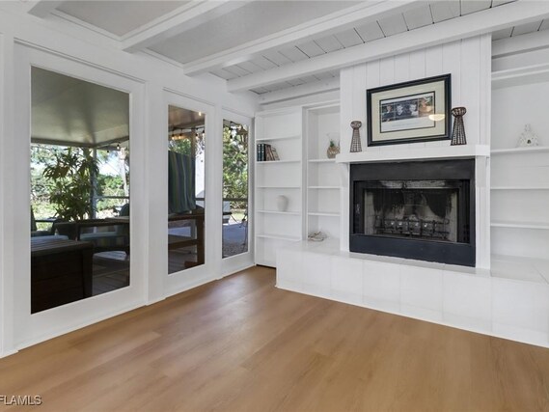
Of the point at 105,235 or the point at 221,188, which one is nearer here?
the point at 105,235

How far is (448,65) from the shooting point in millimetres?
2675

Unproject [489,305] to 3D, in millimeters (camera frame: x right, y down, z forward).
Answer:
(1691, 780, 2289)

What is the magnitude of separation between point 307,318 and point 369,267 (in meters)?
0.78

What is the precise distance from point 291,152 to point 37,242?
2.97 metres

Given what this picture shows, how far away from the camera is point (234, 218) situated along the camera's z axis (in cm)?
410

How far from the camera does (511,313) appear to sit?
2.21 m

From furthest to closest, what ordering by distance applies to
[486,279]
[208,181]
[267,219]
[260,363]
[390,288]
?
[267,219]
[208,181]
[390,288]
[486,279]
[260,363]

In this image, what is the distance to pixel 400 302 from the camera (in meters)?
2.68

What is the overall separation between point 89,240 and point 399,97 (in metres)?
3.13

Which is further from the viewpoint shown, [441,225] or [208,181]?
[208,181]

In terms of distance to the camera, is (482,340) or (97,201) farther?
(97,201)

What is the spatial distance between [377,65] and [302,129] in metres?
1.18

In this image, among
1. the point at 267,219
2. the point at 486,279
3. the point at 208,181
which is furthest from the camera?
the point at 267,219

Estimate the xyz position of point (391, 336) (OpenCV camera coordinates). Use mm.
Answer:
(904, 1005, 2275)

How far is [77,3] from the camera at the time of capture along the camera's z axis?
222cm

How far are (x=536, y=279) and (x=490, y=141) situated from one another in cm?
132

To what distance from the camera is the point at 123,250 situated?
9.32 ft

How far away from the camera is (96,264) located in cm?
263

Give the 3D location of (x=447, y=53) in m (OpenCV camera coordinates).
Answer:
(1.58, -1.39, 2.68)

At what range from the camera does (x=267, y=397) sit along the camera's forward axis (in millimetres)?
1622

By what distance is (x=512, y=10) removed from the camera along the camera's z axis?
7.18ft

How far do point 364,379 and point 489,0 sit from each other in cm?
281
